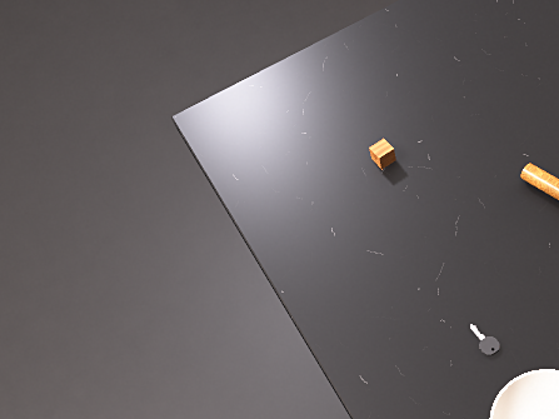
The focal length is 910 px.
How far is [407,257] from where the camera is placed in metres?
1.227

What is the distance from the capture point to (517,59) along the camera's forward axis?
1.393m

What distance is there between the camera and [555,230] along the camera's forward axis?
3.921 ft

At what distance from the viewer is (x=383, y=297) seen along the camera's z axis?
3.933 ft

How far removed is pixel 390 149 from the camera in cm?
131.0

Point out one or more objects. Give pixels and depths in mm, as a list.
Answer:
- cube [383,153]: 1309 mm

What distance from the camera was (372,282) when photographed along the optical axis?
1.217m

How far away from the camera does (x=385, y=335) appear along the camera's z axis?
1.164 meters

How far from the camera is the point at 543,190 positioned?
1225 millimetres
